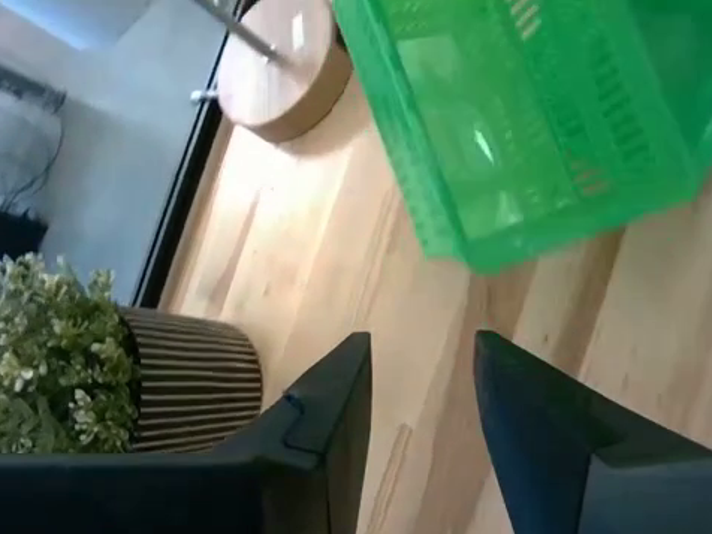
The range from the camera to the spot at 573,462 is 6.1 cm.
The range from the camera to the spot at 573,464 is 6.1 cm.
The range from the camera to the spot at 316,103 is 42.8 cm.
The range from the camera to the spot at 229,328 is 44.3 cm.
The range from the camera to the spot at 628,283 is 27.8 cm.
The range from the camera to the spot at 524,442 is 7.6 cm.
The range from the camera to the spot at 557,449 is 6.5 cm.
